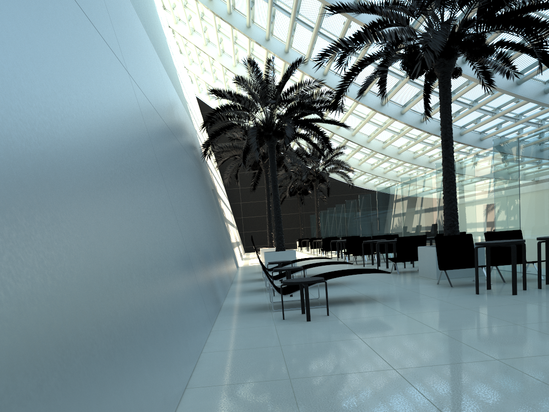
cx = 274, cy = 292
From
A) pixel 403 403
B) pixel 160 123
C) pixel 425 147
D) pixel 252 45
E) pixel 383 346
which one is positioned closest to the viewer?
pixel 403 403

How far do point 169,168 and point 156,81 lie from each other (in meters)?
3.06

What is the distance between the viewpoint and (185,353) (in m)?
3.94

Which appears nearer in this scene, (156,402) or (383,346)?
(156,402)

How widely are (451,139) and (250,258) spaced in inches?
745

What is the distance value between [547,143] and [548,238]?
2.40 metres

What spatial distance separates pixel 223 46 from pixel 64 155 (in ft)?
86.0

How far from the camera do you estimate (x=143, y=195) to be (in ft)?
14.1

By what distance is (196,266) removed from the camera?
6355mm

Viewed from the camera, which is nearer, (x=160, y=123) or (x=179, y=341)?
(x=179, y=341)

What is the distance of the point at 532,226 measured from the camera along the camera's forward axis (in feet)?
29.2

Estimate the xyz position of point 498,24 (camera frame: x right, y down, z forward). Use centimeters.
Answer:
(406, -485, 846)

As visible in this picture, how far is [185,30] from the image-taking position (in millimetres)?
25666

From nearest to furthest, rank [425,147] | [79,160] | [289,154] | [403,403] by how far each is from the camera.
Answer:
[79,160]
[403,403]
[289,154]
[425,147]

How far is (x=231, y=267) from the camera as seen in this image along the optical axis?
14014mm

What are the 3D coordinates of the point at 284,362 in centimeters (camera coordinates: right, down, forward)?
(9, 61, 411)

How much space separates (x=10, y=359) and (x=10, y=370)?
39 mm

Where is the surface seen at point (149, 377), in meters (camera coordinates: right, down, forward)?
(-0.74, 0.50, 2.76)

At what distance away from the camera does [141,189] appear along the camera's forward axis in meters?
4.27

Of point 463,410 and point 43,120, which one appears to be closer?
point 43,120

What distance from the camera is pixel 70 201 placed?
237 centimetres

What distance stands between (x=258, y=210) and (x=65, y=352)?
3837 centimetres

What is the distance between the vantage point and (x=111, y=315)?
245cm
